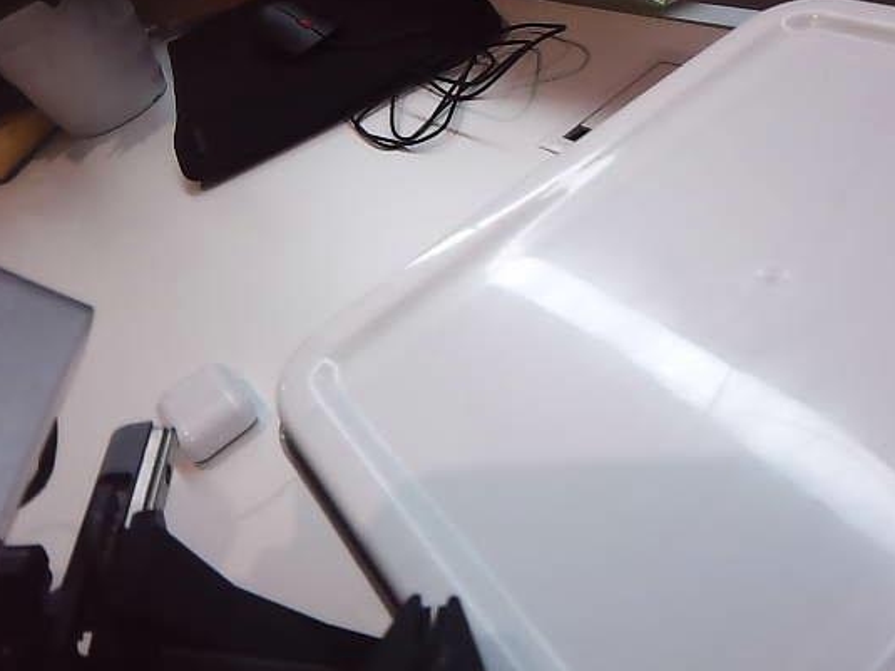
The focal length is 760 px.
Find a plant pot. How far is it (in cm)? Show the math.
Position in the image: (76, 56)
Opposite edges: (38, 1), (105, 131)
Apparent size = sqrt((105 - 38)**2 + (131 - 1)**2) = 146 px
True size ~ 13.5 cm
Distance from the camera = focal length * true size / apparent size = 760 * 13.5 / 146 = 70.3 cm
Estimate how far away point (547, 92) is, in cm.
55.8
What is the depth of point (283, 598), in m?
0.324
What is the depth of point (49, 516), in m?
0.405
